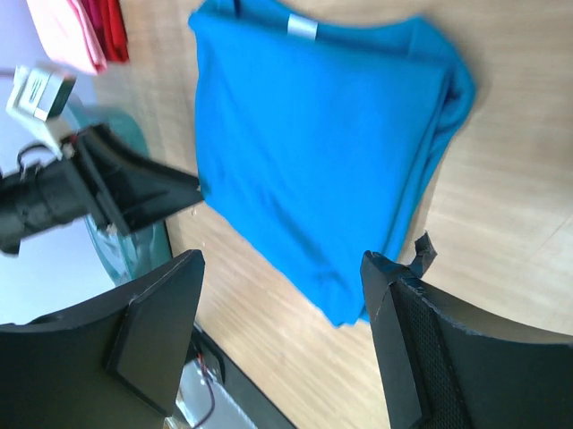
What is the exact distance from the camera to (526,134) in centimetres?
16.0

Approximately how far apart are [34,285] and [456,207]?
2.792 ft

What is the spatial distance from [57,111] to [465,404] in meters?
0.361

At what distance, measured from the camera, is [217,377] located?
0.646 m

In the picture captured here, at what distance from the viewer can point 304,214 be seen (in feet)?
0.867

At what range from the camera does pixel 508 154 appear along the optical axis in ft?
0.552

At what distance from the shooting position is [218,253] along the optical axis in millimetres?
467

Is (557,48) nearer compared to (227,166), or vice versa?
(557,48)

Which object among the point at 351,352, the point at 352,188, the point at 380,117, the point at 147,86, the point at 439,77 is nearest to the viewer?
the point at 439,77

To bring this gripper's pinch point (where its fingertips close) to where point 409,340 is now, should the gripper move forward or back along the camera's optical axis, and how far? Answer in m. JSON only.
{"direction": "back", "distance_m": 0.054}

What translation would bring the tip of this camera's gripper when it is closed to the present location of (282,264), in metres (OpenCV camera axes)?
(-0.002, 0.024, 0.143)

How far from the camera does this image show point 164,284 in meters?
0.102

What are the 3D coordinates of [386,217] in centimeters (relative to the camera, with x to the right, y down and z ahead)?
(5.9, 0.2, 21.1)

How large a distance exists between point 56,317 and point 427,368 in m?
0.083

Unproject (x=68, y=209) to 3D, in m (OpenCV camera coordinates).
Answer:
(-0.202, -0.004, 0.320)

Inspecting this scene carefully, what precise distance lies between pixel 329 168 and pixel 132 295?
0.167 m

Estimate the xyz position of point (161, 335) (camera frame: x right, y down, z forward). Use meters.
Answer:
(-0.037, 0.035, 0.101)

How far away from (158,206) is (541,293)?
12.09 inches

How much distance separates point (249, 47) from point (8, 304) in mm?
783

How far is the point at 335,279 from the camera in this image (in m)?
0.260

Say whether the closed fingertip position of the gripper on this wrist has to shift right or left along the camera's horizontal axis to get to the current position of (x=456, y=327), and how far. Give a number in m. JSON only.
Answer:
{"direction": "right", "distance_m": 0.037}

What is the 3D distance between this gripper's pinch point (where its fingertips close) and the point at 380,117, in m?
0.099

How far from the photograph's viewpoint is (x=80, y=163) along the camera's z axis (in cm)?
30.1

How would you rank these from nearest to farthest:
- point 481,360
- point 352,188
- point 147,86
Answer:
point 481,360, point 352,188, point 147,86

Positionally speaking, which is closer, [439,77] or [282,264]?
[439,77]

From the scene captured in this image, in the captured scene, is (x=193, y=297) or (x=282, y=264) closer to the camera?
(x=193, y=297)

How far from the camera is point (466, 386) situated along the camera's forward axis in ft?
0.212
